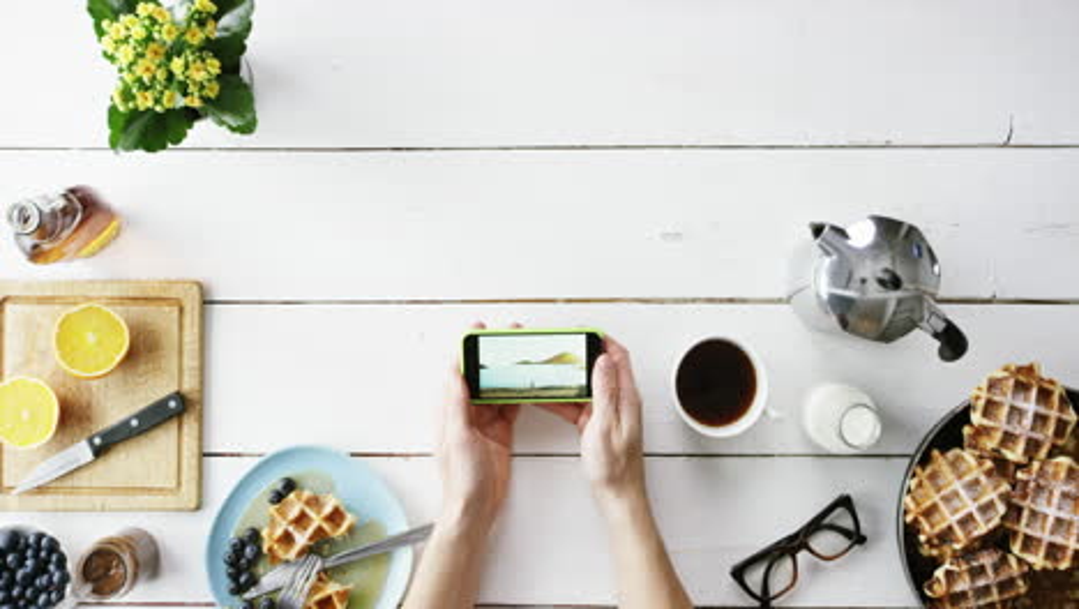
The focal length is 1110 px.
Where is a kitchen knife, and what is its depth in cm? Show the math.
Pixel: (102, 441)
Edge pixels: (12, 492), (183, 397)
Apparent span = √((183 − 12)² + (492 − 397)²) = 196 px
Actual span ≈ 19.4 cm
Distance = focal length × actual span / apparent span = 1110 × 19.4 / 196 = 109.9 cm
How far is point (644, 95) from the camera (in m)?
1.111
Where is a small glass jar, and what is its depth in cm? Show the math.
Pixel: (63, 224)
Edge pixels: (12, 229), (118, 220)
Apparent span = √((118 − 12)² + (229 − 220)²) = 106 px
Actual span ≈ 10.3 cm
Distance = focal length × actual span / apparent span = 1110 × 10.3 / 106 = 107.9 cm
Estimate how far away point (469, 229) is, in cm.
111.8
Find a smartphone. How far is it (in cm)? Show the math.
Pixel: (531, 365)
Edge pixels: (462, 367), (602, 351)
Apparent span = √((602 − 462)² + (367 − 351)²) = 141 px
Actual span ≈ 13.2 cm
Distance = focal length × actual span / apparent span = 1110 × 13.2 / 141 = 103.9 cm
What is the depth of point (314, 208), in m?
1.121
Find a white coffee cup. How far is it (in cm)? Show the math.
Pixel: (718, 379)
Edge pixels: (706, 340), (736, 434)
Apparent span = √((736 − 706)² + (434 − 340)²) = 99 px
Actual span ≈ 9.4 cm
Distance = focal length × actual span / apparent span = 1110 × 9.4 / 99 = 105.4 cm
